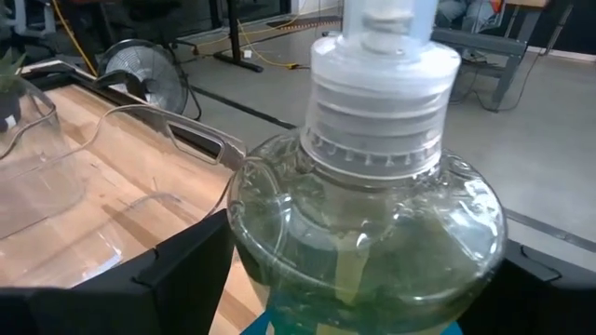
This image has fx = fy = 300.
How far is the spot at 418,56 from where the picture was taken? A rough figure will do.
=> 0.07 m
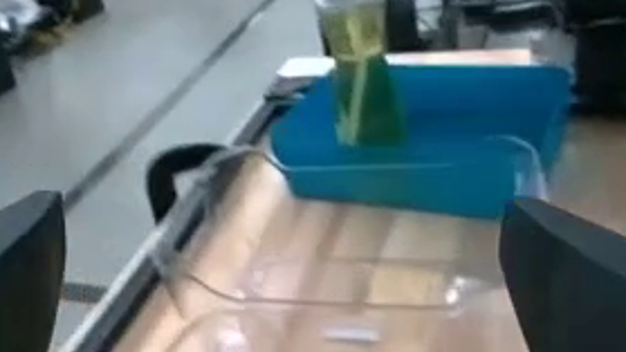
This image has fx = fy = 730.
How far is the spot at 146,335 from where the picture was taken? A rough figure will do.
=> 0.61 m
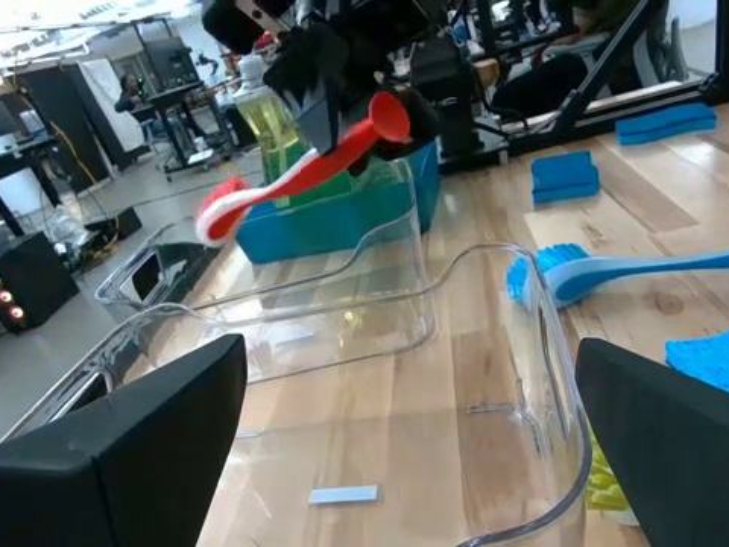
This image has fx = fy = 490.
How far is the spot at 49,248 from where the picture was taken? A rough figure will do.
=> 3.79 m
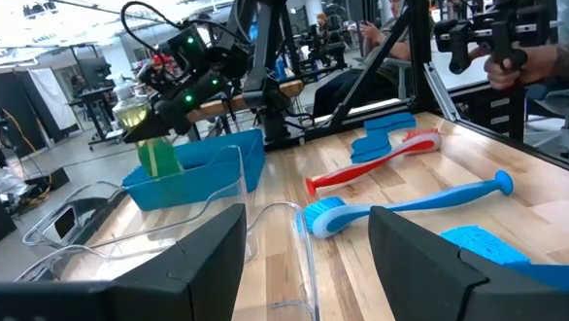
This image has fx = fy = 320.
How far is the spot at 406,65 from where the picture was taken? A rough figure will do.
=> 0.79 m
